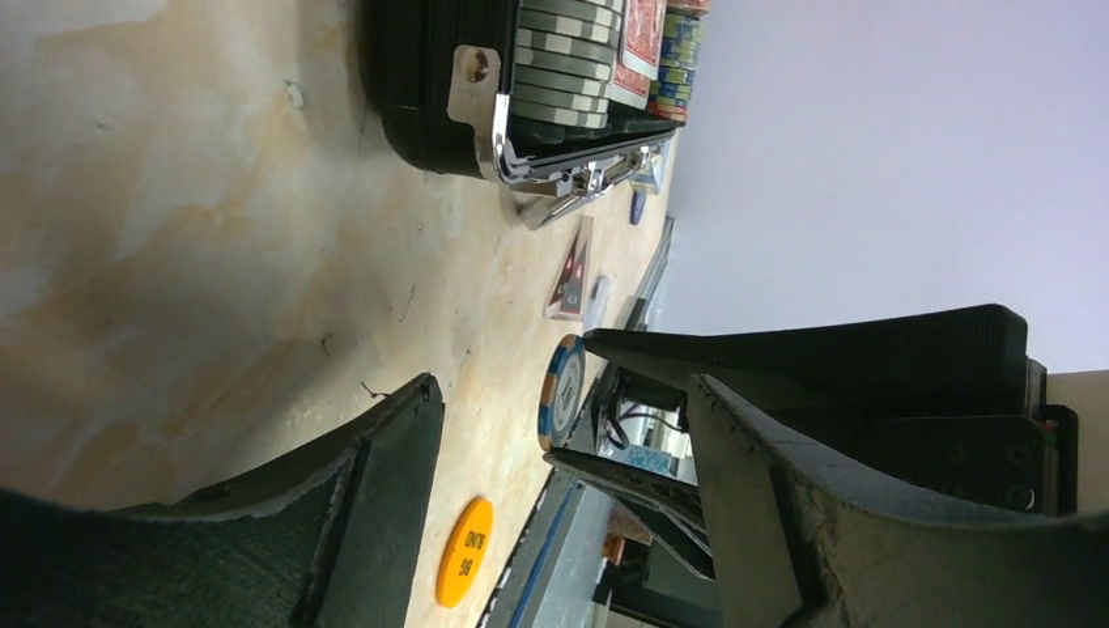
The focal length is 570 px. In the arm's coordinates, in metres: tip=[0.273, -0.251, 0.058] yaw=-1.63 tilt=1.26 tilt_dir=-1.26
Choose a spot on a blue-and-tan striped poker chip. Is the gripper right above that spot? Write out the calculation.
Blue-and-tan striped poker chip: pixel (564, 382)
Spot straight below the gripper: (399, 351)
Offset right in the image ~ 0.025 m
Offset up in the image ~ -0.019 m
Image right, in the arm's axes = (cos(yaw), sin(yaw)) = (cos(-1.63), sin(-1.63)) = (-0.059, -0.998)
Image up, in the arm's axes = (-sin(yaw), cos(yaw)) = (0.998, -0.059)
Move = offset right * image right + offset up * image up = 0.025 * (-0.059, -0.998) + (-0.019) * (0.998, -0.059) = (-0.020, -0.024) m
New position = tip + move = (0.273, -0.251) + (-0.020, -0.024) = (0.253, -0.275) m
Distance to move = sqrt((-0.020)**2 + (-0.024)**2) = 0.031 m
Lined up (within 0.02 m)? 0.031 >= 0.02, so no
